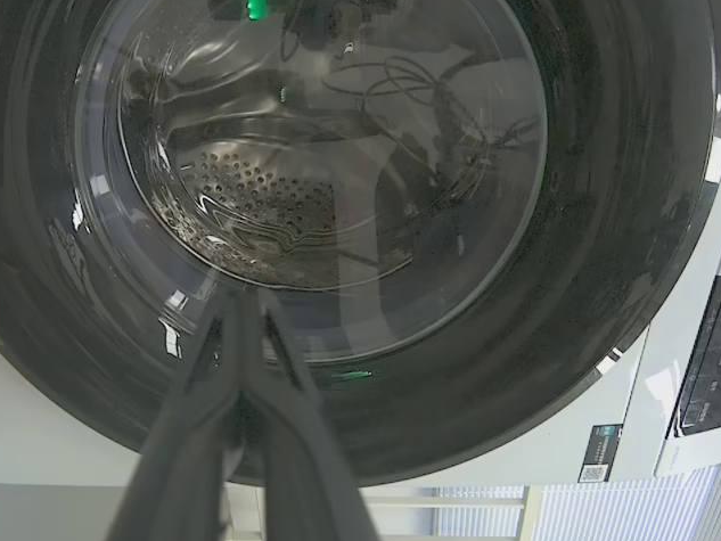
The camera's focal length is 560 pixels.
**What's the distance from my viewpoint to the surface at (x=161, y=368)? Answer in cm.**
37.8 centimeters.

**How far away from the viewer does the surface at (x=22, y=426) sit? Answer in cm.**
44.1 centimeters.

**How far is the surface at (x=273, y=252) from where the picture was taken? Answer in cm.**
40.2 centimeters.

